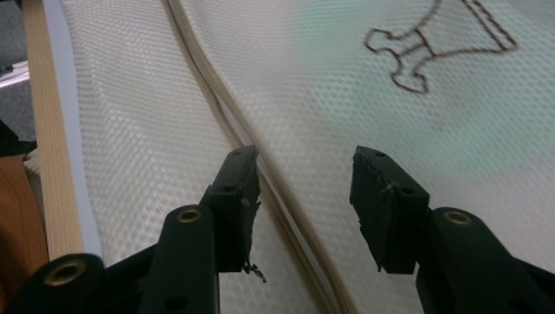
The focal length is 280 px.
(1) Which has the larger depth value, point (110, 182) or point (237, 52)?
A. point (237, 52) B. point (110, 182)
Solution: A
(2) For my depth test, please say which of point (462, 202) and point (117, 58) is the farther object.
A. point (462, 202) B. point (117, 58)
Solution: B
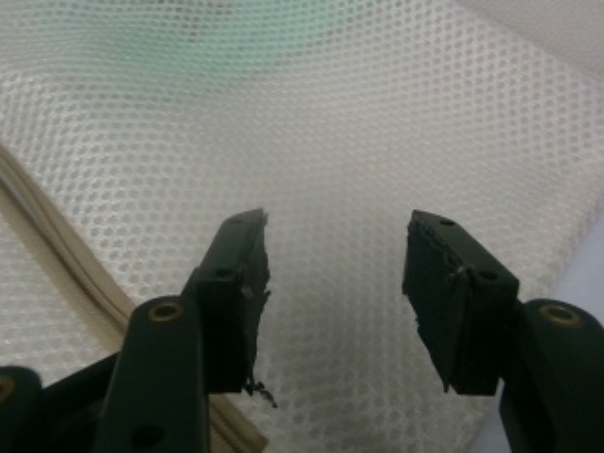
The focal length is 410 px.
(3) Which has the larger depth value, point (78, 176) or point (442, 150)?
A. point (78, 176) B. point (442, 150)
Solution: B
(4) For my depth test, please say which of point (450, 336) and point (312, 151) is the farther object.
A. point (450, 336) B. point (312, 151)
Solution: B
